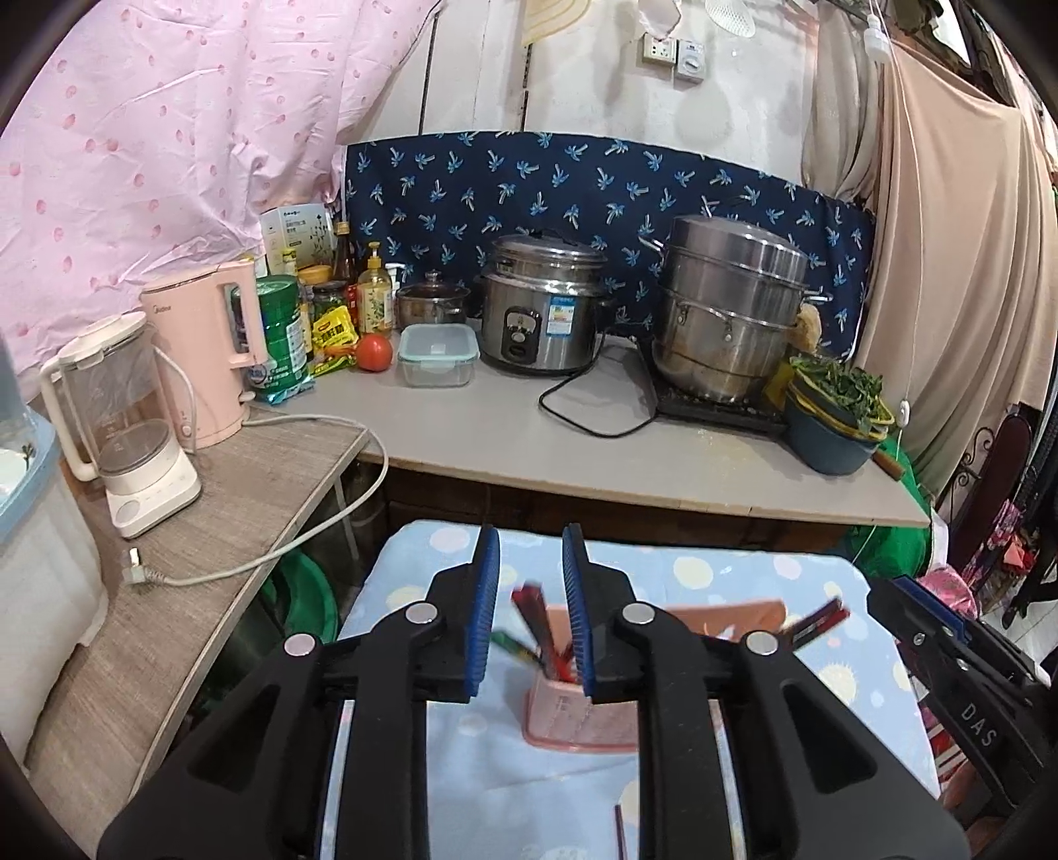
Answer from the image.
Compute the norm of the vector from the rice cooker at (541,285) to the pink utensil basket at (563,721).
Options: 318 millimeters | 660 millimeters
660 millimeters
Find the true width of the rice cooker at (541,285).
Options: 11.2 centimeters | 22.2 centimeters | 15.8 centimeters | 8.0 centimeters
22.2 centimeters
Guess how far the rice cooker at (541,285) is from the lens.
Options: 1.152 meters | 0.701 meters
0.701 meters
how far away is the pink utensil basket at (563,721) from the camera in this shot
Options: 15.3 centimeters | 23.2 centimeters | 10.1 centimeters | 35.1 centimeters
23.2 centimeters
